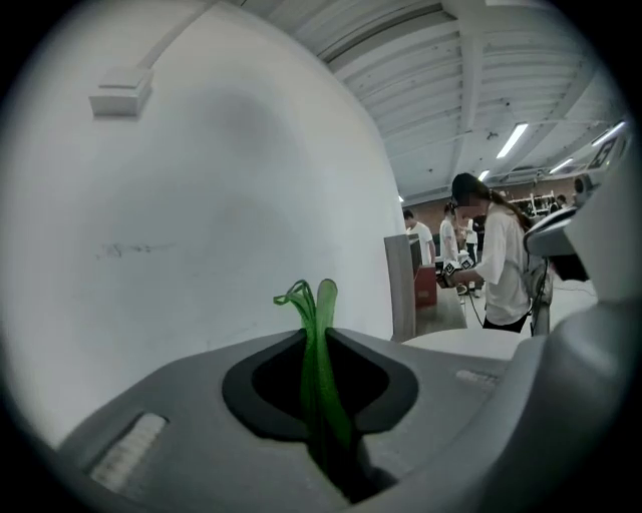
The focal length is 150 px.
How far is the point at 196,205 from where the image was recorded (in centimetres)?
18.3

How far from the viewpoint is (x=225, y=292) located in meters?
0.204

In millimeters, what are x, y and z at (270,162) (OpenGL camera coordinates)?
(-100, 200, -292)

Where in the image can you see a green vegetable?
(318, 340)

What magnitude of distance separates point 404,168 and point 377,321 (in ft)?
11.420

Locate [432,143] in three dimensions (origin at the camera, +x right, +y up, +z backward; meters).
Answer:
(2.000, 1.915, -1.872)

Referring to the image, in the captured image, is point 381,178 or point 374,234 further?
point 381,178

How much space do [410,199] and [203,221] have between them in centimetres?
591.5

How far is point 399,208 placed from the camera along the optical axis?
144.9 centimetres

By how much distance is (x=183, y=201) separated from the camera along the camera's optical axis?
0.168m

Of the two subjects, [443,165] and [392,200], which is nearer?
[392,200]

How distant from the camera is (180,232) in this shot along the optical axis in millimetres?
164

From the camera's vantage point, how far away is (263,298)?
9.86 inches

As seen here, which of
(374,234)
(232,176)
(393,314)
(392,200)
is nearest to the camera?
(232,176)

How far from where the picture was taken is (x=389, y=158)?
7.927ft

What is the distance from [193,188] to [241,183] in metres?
0.084

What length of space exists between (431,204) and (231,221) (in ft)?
19.904

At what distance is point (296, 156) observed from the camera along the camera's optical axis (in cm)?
35.5
